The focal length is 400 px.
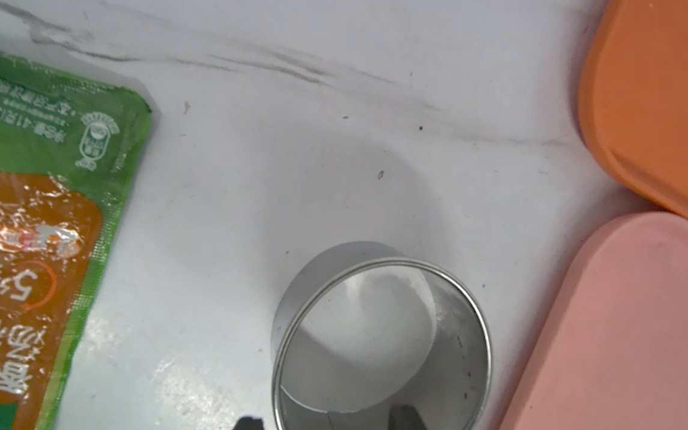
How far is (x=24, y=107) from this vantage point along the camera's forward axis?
110 millimetres

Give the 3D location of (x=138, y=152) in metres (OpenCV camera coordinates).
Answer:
(-0.067, -0.019, 0.124)

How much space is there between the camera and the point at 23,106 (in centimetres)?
11.0

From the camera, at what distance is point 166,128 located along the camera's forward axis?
0.13 metres

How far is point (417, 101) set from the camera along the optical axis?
150 mm

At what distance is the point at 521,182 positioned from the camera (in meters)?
0.17

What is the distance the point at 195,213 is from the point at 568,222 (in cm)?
14.9

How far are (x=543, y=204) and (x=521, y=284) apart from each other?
0.03 meters

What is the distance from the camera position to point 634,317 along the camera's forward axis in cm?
19.6

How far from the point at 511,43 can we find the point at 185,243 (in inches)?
5.43

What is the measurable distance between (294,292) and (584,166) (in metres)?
0.13

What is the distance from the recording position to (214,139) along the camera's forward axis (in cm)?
13.2

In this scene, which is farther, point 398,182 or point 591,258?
point 591,258

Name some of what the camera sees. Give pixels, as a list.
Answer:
- ring cutter (458,333)

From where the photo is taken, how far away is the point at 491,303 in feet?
0.57

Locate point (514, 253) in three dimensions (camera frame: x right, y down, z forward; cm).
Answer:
(6.7, 1.4, 17.3)

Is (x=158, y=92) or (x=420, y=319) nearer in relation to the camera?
(x=158, y=92)

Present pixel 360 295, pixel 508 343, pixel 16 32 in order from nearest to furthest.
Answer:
1. pixel 16 32
2. pixel 360 295
3. pixel 508 343
